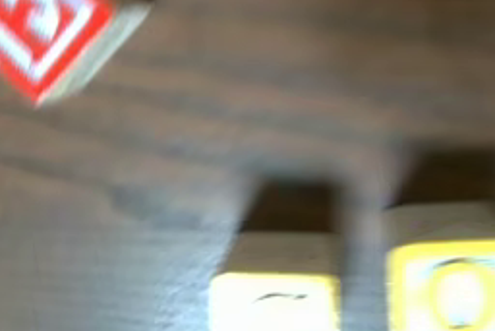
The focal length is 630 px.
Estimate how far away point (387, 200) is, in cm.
17.5
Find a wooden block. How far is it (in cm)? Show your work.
Pixel: (275, 283)
Edge pixels: (211, 308), (339, 308)
Span in pixels = 339 − 211 = 128 px
Actual span ≈ 3.2 cm
Distance = focal length × actual span ÷ span in pixels = 630 × 3.2 ÷ 128 = 15.8 cm
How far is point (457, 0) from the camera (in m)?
0.159
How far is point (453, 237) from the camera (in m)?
0.151
